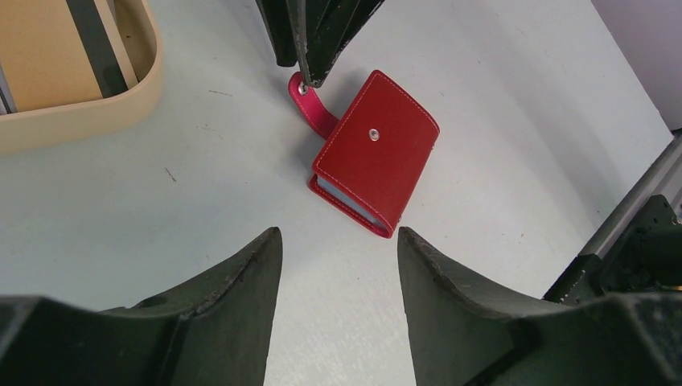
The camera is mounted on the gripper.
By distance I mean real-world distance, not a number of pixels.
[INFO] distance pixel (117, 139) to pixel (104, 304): 9.4 centimetres
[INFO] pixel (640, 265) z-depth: 36.5 centimetres
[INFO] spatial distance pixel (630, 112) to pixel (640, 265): 23.0 centimetres
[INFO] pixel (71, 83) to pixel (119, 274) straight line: 10.3 centimetres
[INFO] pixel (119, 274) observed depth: 18.7 centimetres
